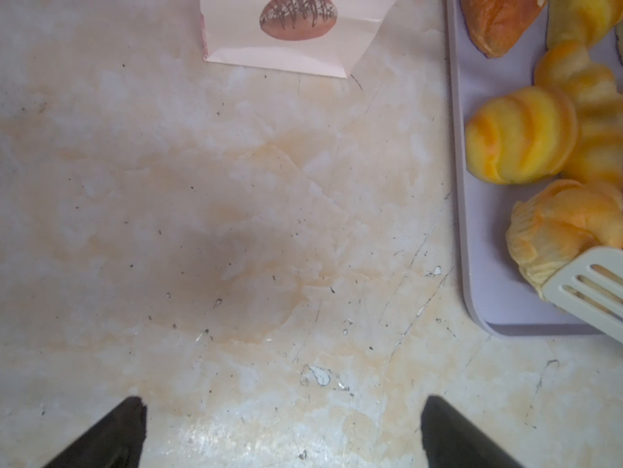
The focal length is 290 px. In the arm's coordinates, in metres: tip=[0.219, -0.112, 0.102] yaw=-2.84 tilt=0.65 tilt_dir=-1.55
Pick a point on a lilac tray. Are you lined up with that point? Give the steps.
Lilac tray: at (507, 308)
Going straight down, the gripper lands at: (249, 358)
Gap right in the picture ≈ 0.206 m
Gap up in the picture ≈ 0.028 m
Picture right, in the arm's axes = (cos(yaw), sin(yaw)) = (cos(-2.84), sin(-2.84)) = (-0.955, -0.297)
Picture up, in the arm's axes = (-sin(yaw), cos(yaw)) = (0.297, -0.955)
Move = gap right · picture right + gap up · picture up = 0.206 · (-0.955, -0.297) + 0.028 · (0.297, -0.955) = (-0.188, -0.088) m
New position = tip + move = (0.219, -0.112) + (-0.188, -0.088) = (0.031, -0.200) m
Distance to move = √((-0.188)² + (-0.088)²) = 0.208 m
Lined up (within 0.02 m)? 0.208 ≥ 0.02, so no
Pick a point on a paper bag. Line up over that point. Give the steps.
Paper bag: at (303, 36)
Going straight down, the gripper lands at: (249, 358)
Gap right in the picture ≈ 0.026 m
Gap up in the picture ≈ 0.187 m
Picture right, in the arm's axes = (cos(yaw), sin(yaw)) = (cos(-2.84), sin(-2.84)) = (-0.955, -0.297)
Picture up, in the arm's axes = (-sin(yaw), cos(yaw)) = (0.297, -0.955)
Move = gap right · picture right + gap up · picture up = 0.026 · (-0.955, -0.297) + 0.187 · (0.297, -0.955) = (0.031, -0.186) m
New position = tip + move = (0.219, -0.112) + (0.031, -0.186) = (0.250, -0.298) m
Distance to move = √(0.031² + (-0.186)²) = 0.189 m
Lined up already (within 0.02 m)? 0.189 ≥ 0.02, so no
